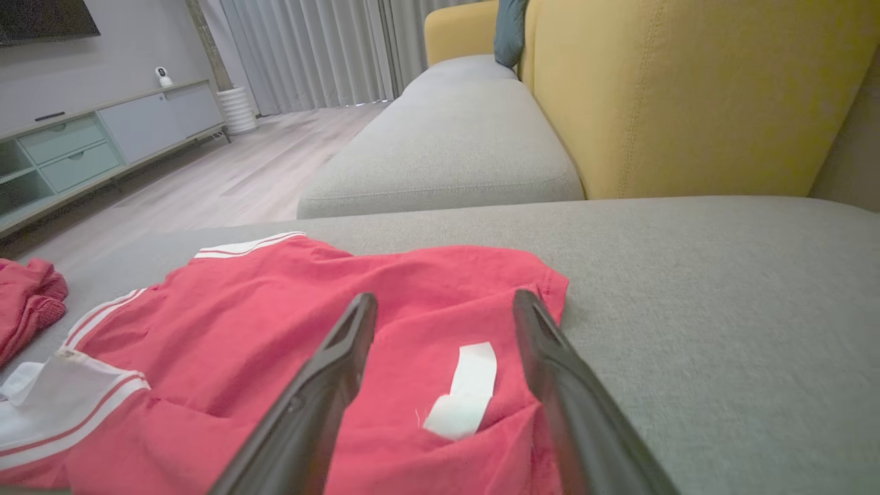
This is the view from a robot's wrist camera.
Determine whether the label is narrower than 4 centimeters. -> Yep.
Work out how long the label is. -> It's 6.1 centimeters long.
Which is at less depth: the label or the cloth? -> The label is closest.
